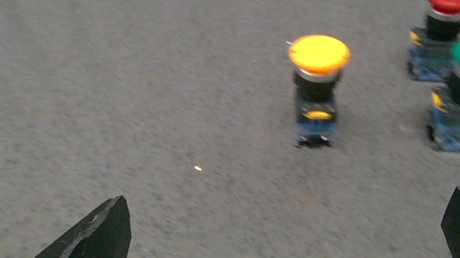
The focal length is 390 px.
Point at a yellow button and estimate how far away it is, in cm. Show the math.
Position in the image: (321, 55)
Edge pixels: (289, 55), (349, 55)
Apparent size = 349 - 289 = 60 px
Real size ≈ 3.8 cm
Distance from the camera = focal length × real size / apparent size = 390 × 3.8 / 60 = 24.7 cm
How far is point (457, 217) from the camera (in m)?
0.10
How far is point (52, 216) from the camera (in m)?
0.25
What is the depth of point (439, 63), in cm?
32.8
